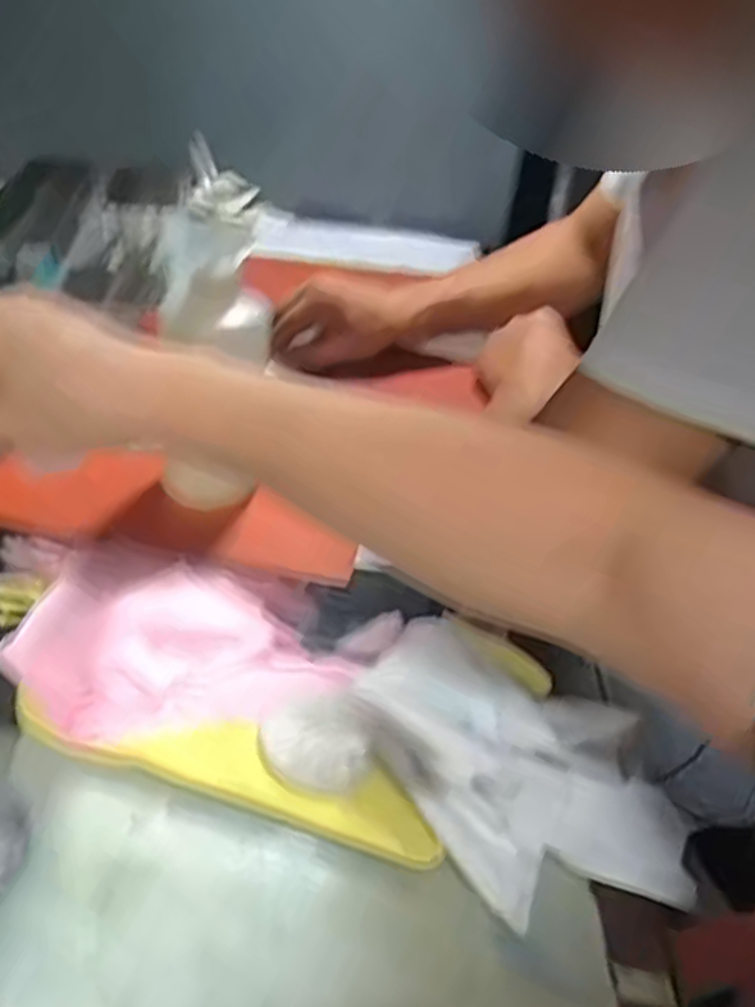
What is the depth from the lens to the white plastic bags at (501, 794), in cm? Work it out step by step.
Edges: (443, 618), (649, 899)
Actual size across the view ≈ 17.7 cm
Size in the image = √((649 − 443)² + (899 − 618)²) = 348 px
Focal length ≈ 860 px
Distance = focal length × actual size ÷ size in the image = 860 × 17.7 ÷ 348 = 43.7 cm
